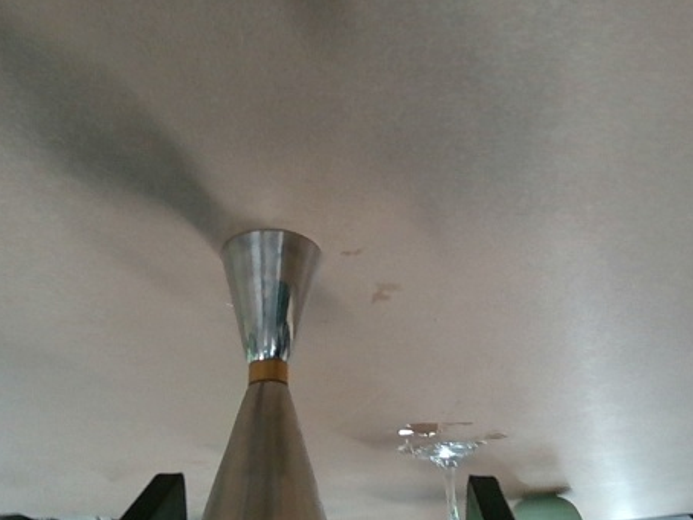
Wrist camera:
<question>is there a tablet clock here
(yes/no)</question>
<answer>No</answer>
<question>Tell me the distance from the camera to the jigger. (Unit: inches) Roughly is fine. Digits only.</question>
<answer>8</answer>
